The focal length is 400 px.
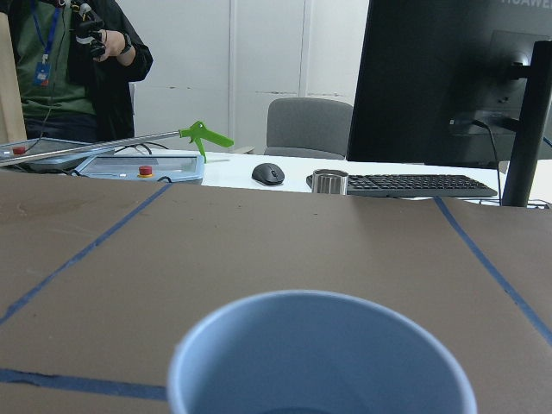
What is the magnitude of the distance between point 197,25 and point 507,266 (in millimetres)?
2328

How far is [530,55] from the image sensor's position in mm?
661

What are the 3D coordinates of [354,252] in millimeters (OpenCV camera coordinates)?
(81, 49, 417)

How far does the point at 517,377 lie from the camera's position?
0.25m

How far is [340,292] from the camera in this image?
34.1 cm

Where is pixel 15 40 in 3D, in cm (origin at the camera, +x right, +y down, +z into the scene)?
(-97.6, -61.7, 147.8)

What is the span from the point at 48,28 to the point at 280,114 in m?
1.08

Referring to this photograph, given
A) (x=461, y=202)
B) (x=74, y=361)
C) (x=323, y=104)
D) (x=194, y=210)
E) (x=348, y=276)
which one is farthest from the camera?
(x=323, y=104)

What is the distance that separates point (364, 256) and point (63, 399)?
0.940 feet

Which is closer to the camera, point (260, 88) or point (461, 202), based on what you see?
point (461, 202)

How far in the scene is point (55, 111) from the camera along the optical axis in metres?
1.49

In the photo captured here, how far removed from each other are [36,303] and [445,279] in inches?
13.72

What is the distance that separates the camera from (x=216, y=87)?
7.947 ft

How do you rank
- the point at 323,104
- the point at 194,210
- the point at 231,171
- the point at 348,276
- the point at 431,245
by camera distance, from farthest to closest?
1. the point at 323,104
2. the point at 231,171
3. the point at 194,210
4. the point at 431,245
5. the point at 348,276

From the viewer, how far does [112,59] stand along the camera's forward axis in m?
1.58

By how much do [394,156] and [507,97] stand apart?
22.3cm

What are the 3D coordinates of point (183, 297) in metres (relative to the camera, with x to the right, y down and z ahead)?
(-0.076, 0.075, 0.323)

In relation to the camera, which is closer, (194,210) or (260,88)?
(194,210)

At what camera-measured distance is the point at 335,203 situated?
0.56 m

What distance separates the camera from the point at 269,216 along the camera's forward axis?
50.7 cm

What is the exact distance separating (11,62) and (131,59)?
0.47 m

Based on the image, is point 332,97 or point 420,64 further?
point 332,97

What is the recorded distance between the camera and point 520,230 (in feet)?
1.63
